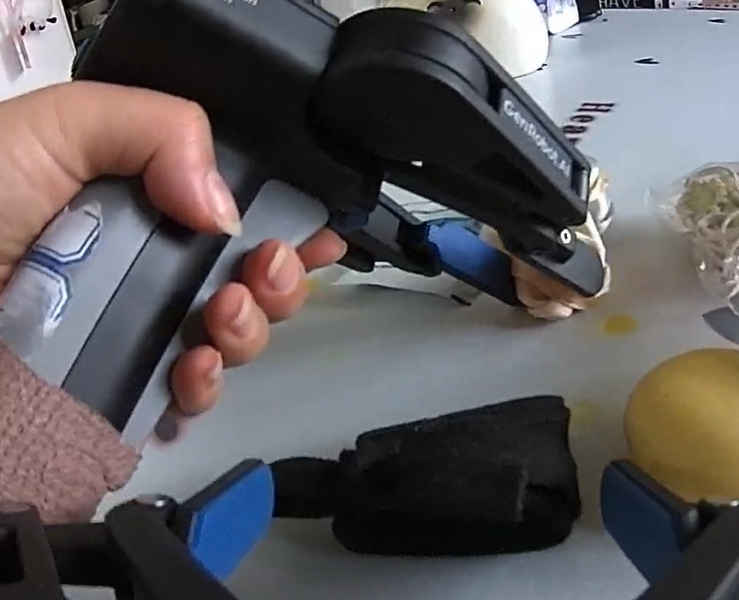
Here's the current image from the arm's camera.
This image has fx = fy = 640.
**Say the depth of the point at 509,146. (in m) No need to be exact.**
0.15

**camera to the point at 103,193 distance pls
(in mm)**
131

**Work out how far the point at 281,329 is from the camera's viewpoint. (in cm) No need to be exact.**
29

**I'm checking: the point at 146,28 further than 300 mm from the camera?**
No.

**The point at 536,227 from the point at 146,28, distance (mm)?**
121

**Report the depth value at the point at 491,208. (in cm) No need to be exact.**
18

